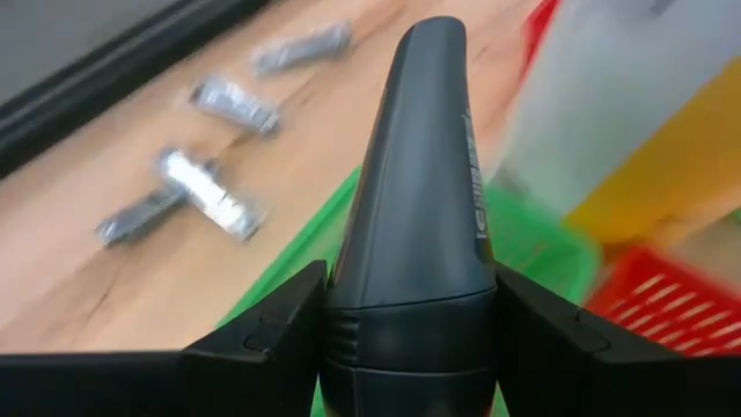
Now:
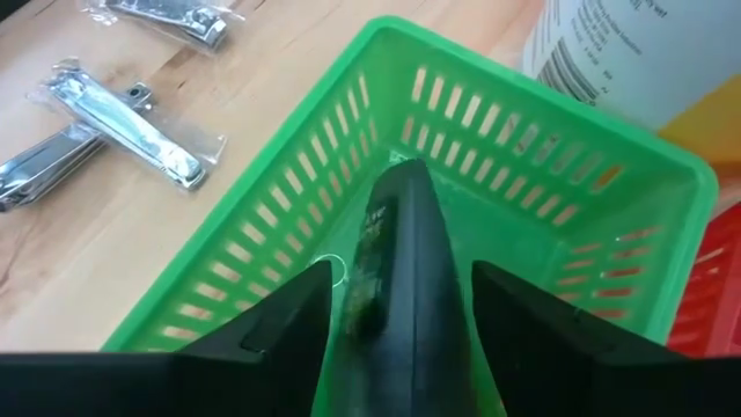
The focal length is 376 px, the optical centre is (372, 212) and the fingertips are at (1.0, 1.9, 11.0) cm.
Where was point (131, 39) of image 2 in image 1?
[207, 124]
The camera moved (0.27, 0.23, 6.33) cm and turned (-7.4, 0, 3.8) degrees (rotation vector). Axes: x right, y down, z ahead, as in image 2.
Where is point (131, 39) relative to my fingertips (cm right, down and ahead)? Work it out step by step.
Match in image 1: (207, 124)
Lens distortion: small
Corrected for the turn = (207, 124) rotated by (7.4, 0, -3.8) degrees = (193, 83)
Shift in x = 193 - 131 = 62 px
Pixels from centre = 193 - 372 = -179 px
Depth = (focal length * move right - pixels from centre * move ahead) / shift = (376 * 0.27 - (-179) * 6.33) / 62 = (101.52 - (-1133.07)) / 62 = 1234.59 / 62 = 19.9 cm
Right of the camera ≈ -13.0 cm
Down from the camera ≈ -9.2 cm
From the fingertips = (right, down, depth) - fingertips = (-13.0, -9.2, 19.9) - (1.0, 1.9, 11.0) = (-14.0, -11.1, 8.9) cm
Between the fingers? no
